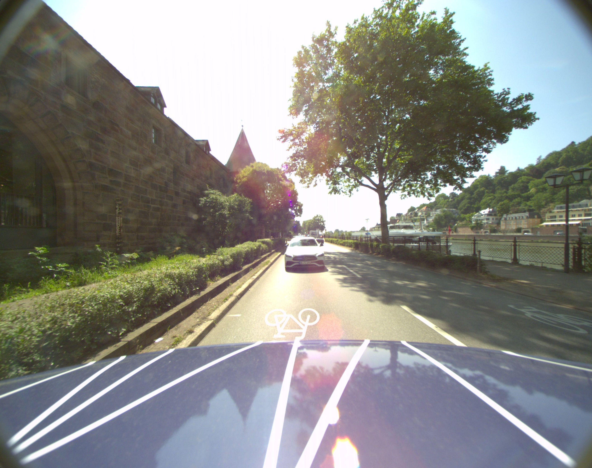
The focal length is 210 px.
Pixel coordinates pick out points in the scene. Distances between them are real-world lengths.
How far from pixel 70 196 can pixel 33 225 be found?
1.53 metres

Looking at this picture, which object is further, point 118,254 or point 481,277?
point 118,254

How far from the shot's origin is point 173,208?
1429 cm

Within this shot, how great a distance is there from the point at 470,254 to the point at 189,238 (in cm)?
1953

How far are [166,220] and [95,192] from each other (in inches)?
192

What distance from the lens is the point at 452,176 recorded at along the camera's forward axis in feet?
61.4

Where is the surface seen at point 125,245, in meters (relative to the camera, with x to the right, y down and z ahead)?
(-8.48, 0.48, 10.30)

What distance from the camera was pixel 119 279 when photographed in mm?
6958

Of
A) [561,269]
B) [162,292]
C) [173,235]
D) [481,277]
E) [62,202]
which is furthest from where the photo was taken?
[173,235]

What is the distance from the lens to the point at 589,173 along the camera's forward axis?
23.4ft

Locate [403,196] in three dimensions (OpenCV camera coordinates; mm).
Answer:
(13636, -5108, 26561)

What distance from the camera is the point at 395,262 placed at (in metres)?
12.6

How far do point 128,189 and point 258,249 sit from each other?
7.11 metres

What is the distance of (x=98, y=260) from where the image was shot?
7614mm

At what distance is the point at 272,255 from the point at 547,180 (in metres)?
14.0

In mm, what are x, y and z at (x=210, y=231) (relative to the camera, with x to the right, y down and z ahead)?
(-8549, -515, 20546)

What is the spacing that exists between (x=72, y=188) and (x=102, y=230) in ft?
6.23

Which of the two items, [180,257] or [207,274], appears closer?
[207,274]

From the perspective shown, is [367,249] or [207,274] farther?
[367,249]

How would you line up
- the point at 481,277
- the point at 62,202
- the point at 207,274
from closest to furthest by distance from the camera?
1. the point at 207,274
2. the point at 481,277
3. the point at 62,202

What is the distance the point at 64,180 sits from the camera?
306 inches

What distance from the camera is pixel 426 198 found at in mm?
25195

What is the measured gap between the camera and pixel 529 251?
31.0ft
